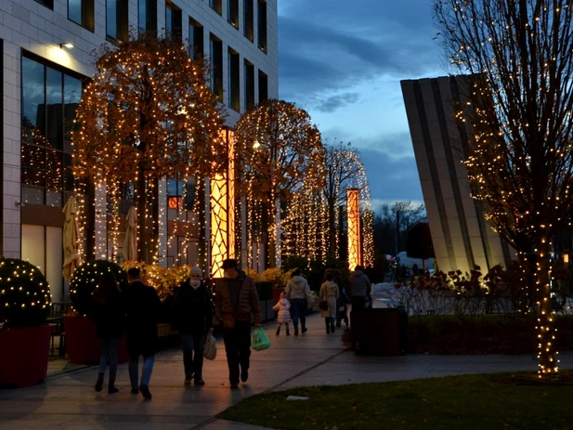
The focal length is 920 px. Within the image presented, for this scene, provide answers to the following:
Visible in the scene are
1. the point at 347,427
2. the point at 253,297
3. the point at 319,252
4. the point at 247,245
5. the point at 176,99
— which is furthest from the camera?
the point at 319,252

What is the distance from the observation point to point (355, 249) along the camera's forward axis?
4867cm

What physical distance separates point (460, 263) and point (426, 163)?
5.63 metres

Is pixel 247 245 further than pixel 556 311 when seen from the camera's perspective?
Yes

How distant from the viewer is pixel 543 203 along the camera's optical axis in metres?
13.0

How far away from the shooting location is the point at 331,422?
10349mm

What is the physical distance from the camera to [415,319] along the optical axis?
65.8ft

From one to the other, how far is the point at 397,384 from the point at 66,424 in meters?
5.00

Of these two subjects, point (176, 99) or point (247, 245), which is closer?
point (176, 99)

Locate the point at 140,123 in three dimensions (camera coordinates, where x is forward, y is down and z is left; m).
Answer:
(23.75, -2.35, 3.77)

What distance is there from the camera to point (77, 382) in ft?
47.9

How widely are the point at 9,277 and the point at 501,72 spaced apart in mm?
8011

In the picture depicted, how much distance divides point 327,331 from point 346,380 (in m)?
10.3

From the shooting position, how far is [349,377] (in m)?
14.7

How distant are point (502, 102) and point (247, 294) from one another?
4653 millimetres

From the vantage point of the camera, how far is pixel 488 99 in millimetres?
13455

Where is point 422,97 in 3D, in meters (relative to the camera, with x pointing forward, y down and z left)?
(47.94, -6.11, -7.08)

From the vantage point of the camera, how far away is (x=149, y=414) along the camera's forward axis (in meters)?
11.2

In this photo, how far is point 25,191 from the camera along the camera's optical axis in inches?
1074

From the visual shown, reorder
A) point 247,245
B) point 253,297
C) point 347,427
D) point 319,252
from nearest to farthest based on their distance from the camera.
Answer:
1. point 347,427
2. point 253,297
3. point 247,245
4. point 319,252

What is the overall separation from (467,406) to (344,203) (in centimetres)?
5118

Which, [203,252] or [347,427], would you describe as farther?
[203,252]

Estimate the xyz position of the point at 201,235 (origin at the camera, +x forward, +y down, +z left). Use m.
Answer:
(42.77, 0.95, 3.93)
